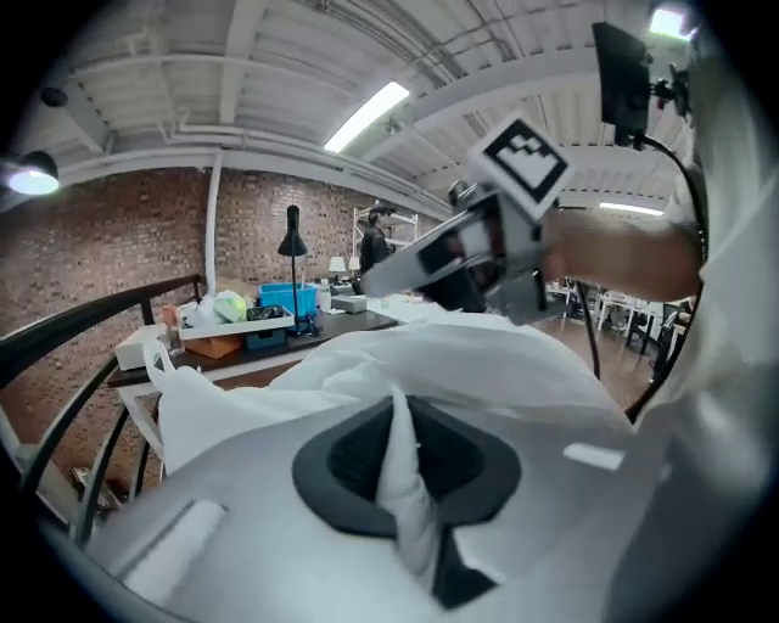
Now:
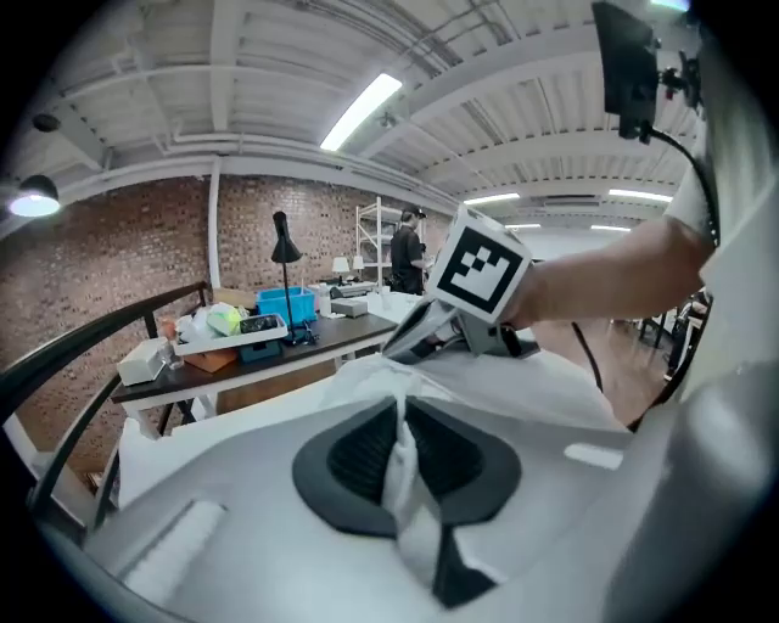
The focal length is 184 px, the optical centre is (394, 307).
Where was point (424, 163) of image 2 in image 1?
[422, 170]
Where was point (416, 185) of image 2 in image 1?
[414, 191]
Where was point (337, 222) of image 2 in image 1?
[335, 222]
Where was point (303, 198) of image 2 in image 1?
[303, 197]
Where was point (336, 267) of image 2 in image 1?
[333, 266]
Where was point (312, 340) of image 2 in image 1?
[316, 331]
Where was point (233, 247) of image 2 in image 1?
[230, 241]
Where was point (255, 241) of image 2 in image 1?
[252, 237]
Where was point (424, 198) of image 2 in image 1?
[420, 204]
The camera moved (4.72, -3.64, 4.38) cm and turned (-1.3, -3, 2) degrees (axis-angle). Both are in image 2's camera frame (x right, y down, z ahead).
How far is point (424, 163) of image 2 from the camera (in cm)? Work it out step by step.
Match in image 1: (422, 170)
Lens distortion: too large to triangulate
Estimated depth ≈ 298.2 cm
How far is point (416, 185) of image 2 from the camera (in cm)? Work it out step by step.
Match in image 1: (414, 191)
Lens distortion: too large to triangulate
Estimated depth ≈ 328.1 cm
